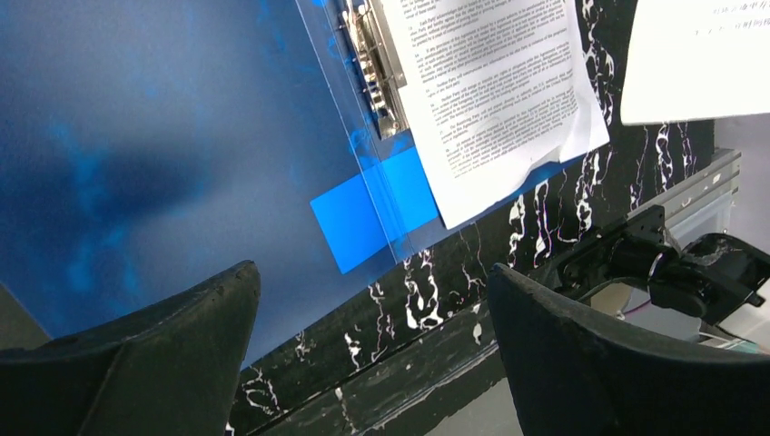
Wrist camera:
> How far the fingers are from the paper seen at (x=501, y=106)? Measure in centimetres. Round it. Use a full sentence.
From the fingertips, the distance to the paper seen at (x=501, y=106) comes to 28 cm.
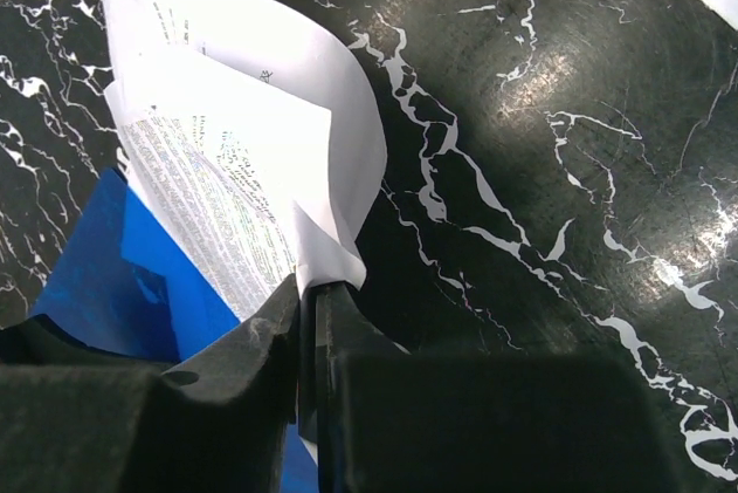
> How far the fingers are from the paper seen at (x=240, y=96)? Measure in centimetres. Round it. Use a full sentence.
From the fingertips, the distance to the paper comes to 7 cm.
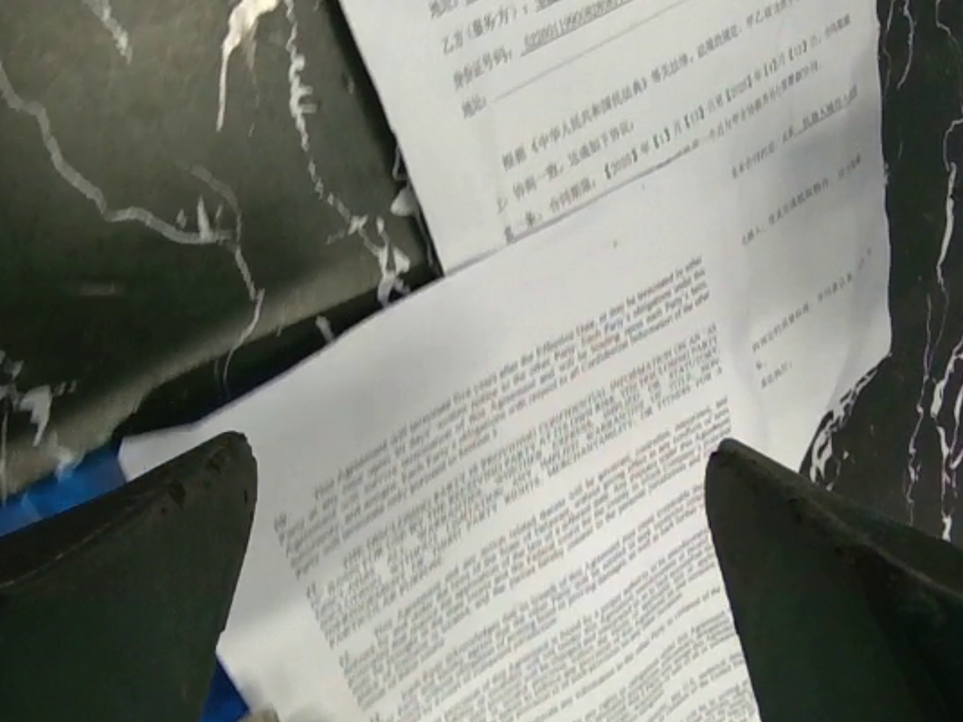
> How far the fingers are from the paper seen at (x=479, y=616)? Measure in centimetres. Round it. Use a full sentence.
From the fingertips, the distance to the paper seen at (x=479, y=616) comes to 13 cm.
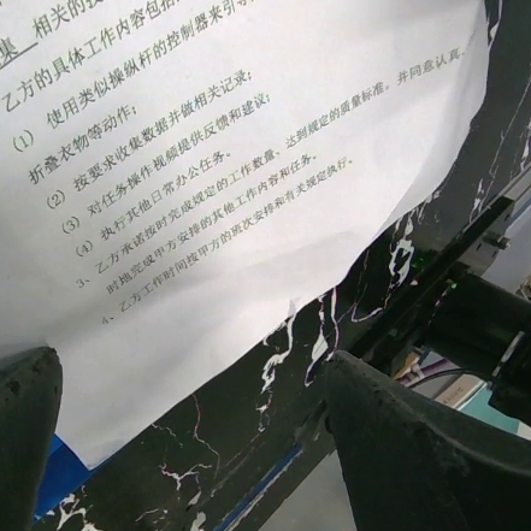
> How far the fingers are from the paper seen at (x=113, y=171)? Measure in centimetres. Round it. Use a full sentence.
From the fingertips, the distance to the paper comes to 6 cm.
